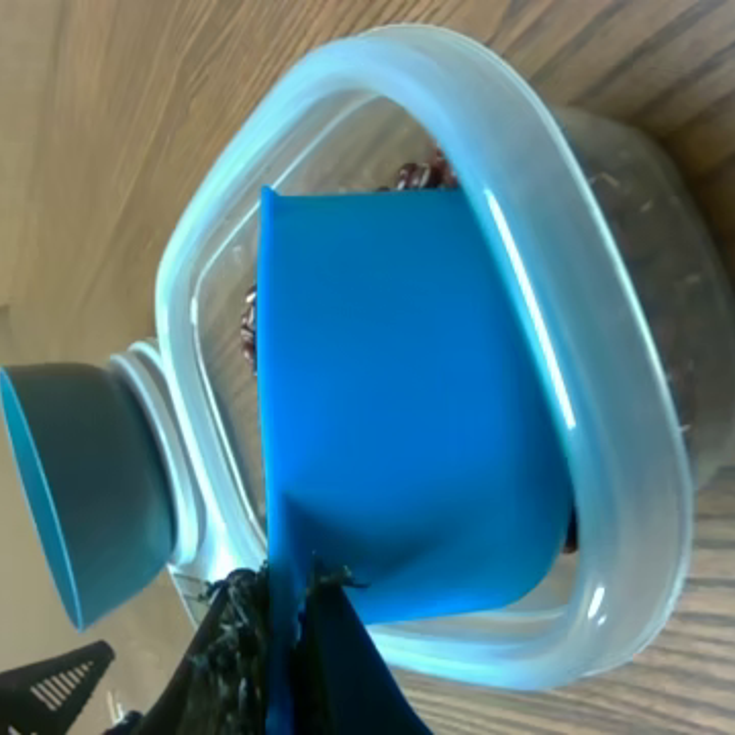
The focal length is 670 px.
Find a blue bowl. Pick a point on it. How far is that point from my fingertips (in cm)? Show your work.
Where the fingertips would meet: pixel (299, 608), depth ≈ 9.5 cm
Blue bowl: pixel (86, 456), depth ≈ 34.5 cm
Ahead = object depth - fingertip depth = 34.5 - 9.5 = 25.0 cm
Right of the fingertips ≈ -11.1 cm
Down from the fingertips ≈ 1.3 cm
Total distance = sqrt(ahead^2 + right^2 + down^2) = sqrt(25.0^2 + (-11.1)^2 + 1.3^2) = 27.4 cm
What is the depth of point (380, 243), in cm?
10.7
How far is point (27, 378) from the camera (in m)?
0.365
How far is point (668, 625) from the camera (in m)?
0.163
